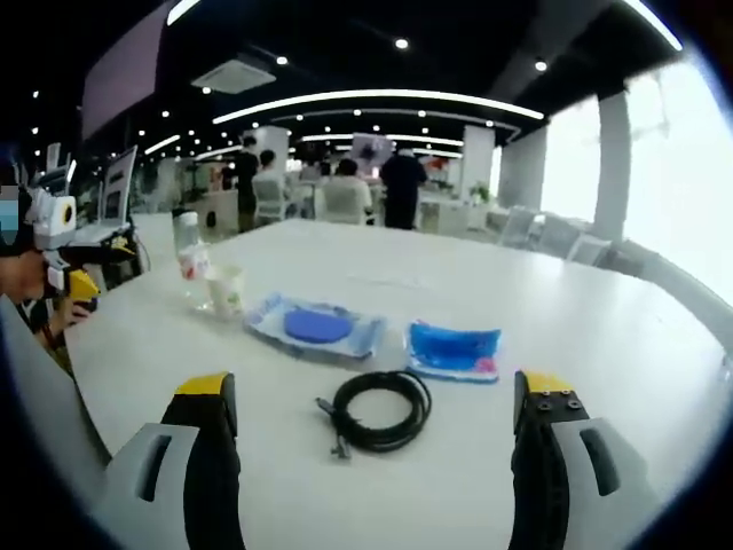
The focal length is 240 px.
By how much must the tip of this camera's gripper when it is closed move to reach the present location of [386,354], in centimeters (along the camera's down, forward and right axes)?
(6.2, 19.6, 0.9)

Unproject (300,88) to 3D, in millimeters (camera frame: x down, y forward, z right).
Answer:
(-3159, 3234, -1240)

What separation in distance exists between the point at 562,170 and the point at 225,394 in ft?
14.186

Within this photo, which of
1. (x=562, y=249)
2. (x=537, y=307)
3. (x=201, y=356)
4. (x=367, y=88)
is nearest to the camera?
(x=201, y=356)

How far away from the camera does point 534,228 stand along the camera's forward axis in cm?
224.4

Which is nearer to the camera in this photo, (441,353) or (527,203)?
(441,353)

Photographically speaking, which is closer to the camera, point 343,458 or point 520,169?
point 343,458

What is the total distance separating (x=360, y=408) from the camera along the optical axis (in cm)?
23.3

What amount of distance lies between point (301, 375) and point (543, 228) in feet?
8.943

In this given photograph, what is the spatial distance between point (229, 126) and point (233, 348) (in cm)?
607.3

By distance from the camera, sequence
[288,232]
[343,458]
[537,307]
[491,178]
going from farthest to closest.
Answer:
[491,178] > [288,232] > [537,307] > [343,458]

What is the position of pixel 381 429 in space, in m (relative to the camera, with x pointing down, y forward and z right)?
(0.153, 0.198, 0.010)

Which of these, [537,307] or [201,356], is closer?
[201,356]

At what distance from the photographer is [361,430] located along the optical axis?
0.636 ft

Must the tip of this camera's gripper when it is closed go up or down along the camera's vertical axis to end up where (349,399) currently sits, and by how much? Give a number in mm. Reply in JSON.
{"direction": "down", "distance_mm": 87}

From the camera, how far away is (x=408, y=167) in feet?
8.265

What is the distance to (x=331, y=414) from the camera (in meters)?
0.208

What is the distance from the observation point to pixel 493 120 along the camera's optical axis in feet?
13.370

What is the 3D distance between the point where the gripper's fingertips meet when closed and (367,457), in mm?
128

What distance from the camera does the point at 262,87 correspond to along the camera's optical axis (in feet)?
9.669

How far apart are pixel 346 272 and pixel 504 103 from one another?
166.81 inches

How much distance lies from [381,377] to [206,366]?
23.2 cm

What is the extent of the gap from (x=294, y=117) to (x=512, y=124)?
197.16 inches

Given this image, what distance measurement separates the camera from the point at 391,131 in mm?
5223

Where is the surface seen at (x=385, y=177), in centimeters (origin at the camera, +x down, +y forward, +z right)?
(-108.8, 269.1, 15.7)

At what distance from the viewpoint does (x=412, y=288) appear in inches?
20.90

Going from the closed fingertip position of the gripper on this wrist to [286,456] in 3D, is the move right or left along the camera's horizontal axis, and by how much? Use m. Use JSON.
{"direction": "left", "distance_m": 0.089}
